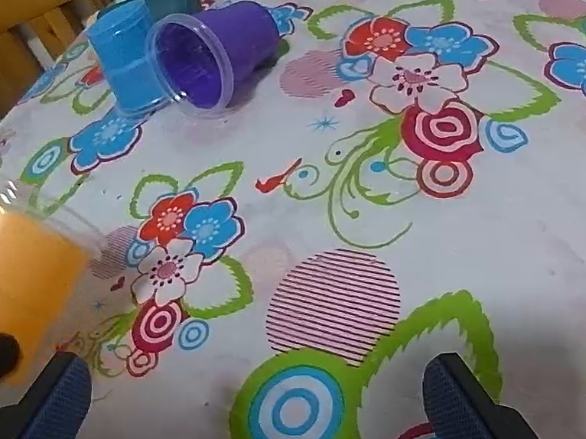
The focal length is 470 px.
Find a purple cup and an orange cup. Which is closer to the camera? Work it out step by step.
Purple cup: pixel (240, 44), depth: about 30.7 cm
Orange cup: pixel (14, 261), depth: about 16.8 cm
Comparison: 16.8 < 30.7
Answer: orange cup
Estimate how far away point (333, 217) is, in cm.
23.4
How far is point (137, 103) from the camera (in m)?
0.359
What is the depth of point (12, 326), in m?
0.173
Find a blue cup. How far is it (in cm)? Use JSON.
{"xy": [116, 37], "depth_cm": 32.2}
